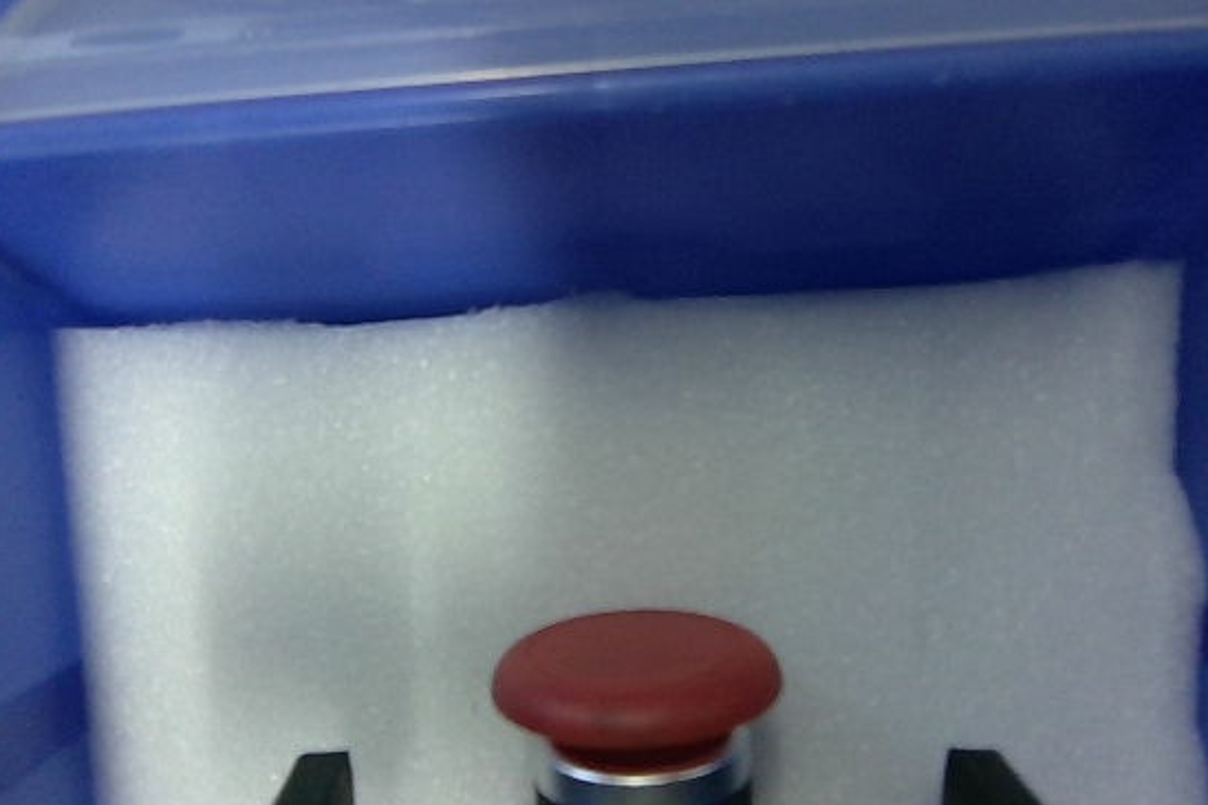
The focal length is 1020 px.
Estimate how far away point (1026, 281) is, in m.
0.15
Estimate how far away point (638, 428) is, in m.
0.16
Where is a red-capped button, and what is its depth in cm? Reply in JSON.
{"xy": [629, 691], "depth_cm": 12.7}
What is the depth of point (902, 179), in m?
0.14
